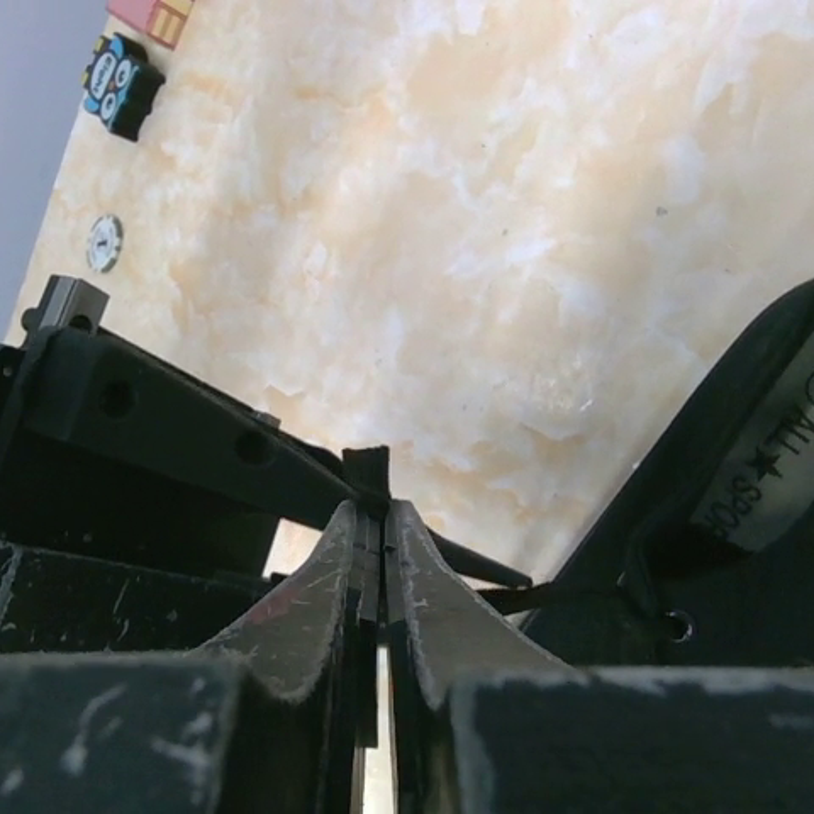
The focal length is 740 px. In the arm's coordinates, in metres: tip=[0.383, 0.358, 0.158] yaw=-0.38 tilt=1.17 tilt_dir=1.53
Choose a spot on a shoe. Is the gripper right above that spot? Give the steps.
Shoe: pixel (721, 572)
Going straight down, the gripper lands at: (598, 525)
Offset right in the picture ≈ 0.044 m
Offset up in the picture ≈ -0.013 m
Picture right, in the arm's axes = (cos(yaw), sin(yaw)) = (cos(-0.38), sin(-0.38)) = (0.929, -0.371)
Picture up, in the arm's axes = (-sin(yaw), cos(yaw)) = (0.371, 0.929)
Move = offset right · picture right + offset up · picture up = 0.044 · (0.929, -0.371) + (-0.013) · (0.371, 0.929) = (0.036, -0.028) m
New position = tip + move = (0.383, 0.358) + (0.036, -0.028) = (0.419, 0.330) m
Length of the move = √(0.036² + (-0.028)²) = 0.046 m
Lined up (within 0.02 m)? 0.046 ≥ 0.02, so no
